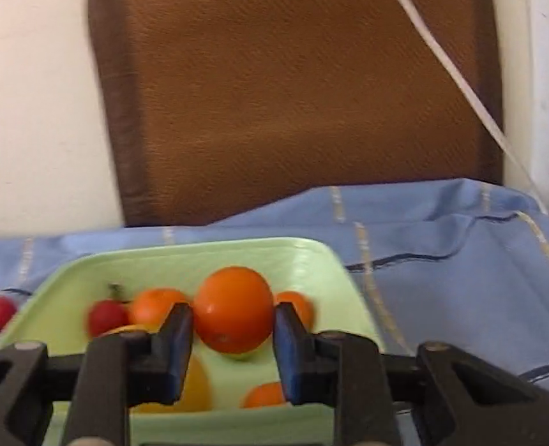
Comparing how far the orange fruit @ column 233, row 309 and the spot at pixel column 157, row 60 are from the camera, the nearer is the orange fruit @ column 233, row 309.
Of the spot at pixel column 481, row 304 and the spot at pixel column 20, row 149, the one with the larger depth is the spot at pixel column 20, row 149.
From where the picture was taken, the spot at pixel column 373, row 214 is about 43.1 centimeters away.
The camera is separated from the spot at pixel column 133, row 231 by 40.9 centimeters.
The depth of the spot at pixel column 171, row 292 is 28.7 centimeters.
